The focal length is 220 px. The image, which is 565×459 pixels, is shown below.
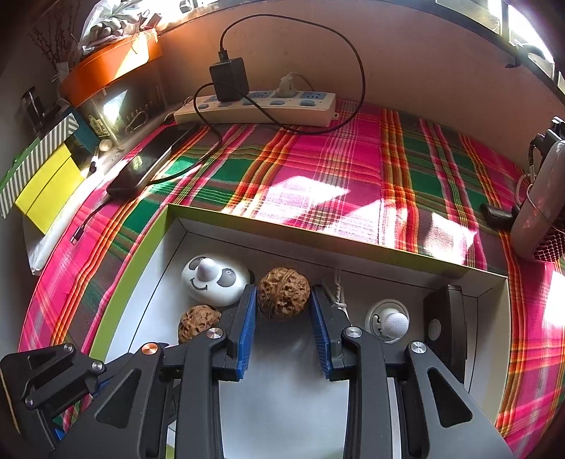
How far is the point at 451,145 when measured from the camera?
221mm

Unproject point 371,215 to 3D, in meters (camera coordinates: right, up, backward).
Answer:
(0.072, 0.017, -0.161)

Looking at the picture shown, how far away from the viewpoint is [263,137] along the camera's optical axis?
242 mm

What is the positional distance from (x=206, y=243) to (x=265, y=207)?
0.182ft

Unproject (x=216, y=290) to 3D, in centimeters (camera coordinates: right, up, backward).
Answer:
(-3.6, -3.0, -11.6)

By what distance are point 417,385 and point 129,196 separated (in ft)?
0.956

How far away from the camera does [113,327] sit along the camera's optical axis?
102mm

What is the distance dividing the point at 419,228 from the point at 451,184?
0.096 metres

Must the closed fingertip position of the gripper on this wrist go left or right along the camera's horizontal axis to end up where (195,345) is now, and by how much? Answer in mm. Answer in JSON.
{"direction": "left", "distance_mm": 33}

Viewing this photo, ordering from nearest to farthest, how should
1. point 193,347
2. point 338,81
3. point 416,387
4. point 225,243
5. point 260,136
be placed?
1. point 416,387
2. point 193,347
3. point 225,243
4. point 260,136
5. point 338,81

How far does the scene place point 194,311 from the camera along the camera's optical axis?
10.8cm

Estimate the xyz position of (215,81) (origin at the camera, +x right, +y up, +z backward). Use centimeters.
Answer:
(-9.6, 22.7, -24.8)

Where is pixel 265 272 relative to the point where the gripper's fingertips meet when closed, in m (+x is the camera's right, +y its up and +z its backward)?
(-0.011, 0.014, -0.012)

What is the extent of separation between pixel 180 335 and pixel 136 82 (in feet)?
1.574

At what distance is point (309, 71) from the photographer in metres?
0.286

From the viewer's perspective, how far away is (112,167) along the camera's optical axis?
271 mm

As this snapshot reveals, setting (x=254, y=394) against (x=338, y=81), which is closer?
(x=254, y=394)

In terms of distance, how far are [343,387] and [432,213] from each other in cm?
15.3

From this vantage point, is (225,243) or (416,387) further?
(225,243)

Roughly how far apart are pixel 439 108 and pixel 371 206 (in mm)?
272

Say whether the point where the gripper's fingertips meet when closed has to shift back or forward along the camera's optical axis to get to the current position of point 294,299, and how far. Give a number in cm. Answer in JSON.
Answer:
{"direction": "back", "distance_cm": 2.3}

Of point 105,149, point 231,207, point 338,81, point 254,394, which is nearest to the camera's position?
point 254,394

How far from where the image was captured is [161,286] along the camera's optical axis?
14.1cm

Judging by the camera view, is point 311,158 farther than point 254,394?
Yes

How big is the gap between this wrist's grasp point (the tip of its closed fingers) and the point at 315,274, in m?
0.026

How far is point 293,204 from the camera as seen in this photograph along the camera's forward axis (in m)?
0.174

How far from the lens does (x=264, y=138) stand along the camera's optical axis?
0.791ft
